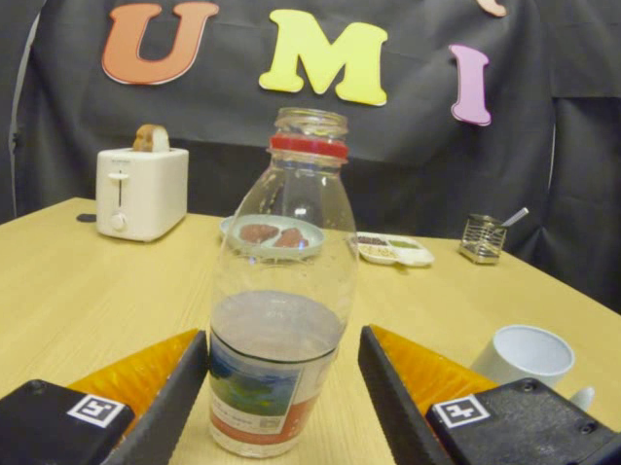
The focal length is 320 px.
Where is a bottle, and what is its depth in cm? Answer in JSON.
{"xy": [286, 268], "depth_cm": 11.3}
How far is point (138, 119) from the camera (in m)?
0.753
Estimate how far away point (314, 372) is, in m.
0.122
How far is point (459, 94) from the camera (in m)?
0.833
